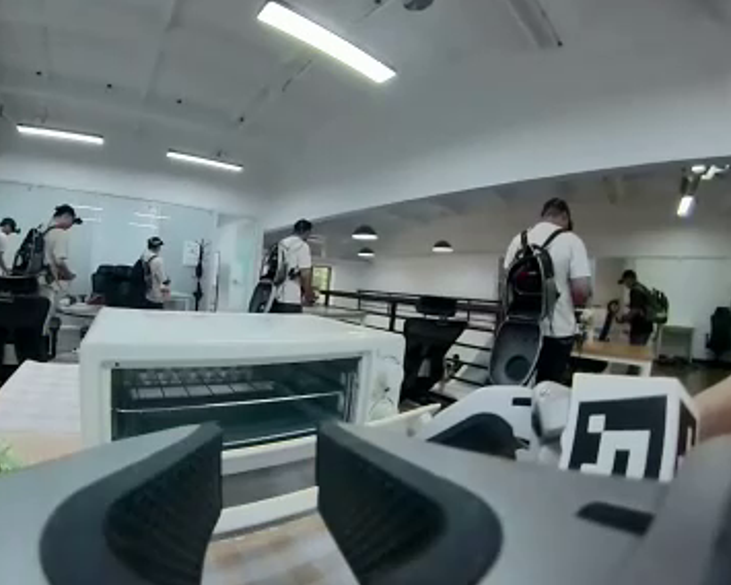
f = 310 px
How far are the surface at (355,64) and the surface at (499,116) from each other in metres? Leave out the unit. 1.65
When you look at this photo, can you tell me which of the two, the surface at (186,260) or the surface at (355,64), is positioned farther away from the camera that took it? surface at (186,260)
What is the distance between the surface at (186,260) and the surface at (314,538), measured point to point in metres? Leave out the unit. 5.42
